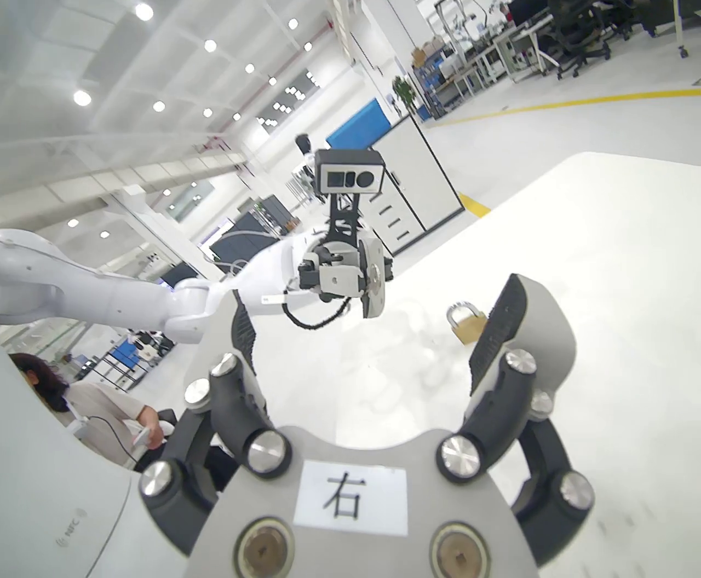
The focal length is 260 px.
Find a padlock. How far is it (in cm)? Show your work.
Position in the image: (468, 330)
Edge pixels: (453, 331), (479, 310)
Size in the image = sqrt((479 - 453)^2 + (331 - 310)^2) = 33 px
Physical size ≈ 4.0 cm
Depth = focal length * physical size / size in the image = 260 * 4.0 / 33 = 31.5 cm
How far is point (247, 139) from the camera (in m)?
6.12
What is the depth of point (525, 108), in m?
3.33
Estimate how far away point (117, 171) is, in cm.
439.9
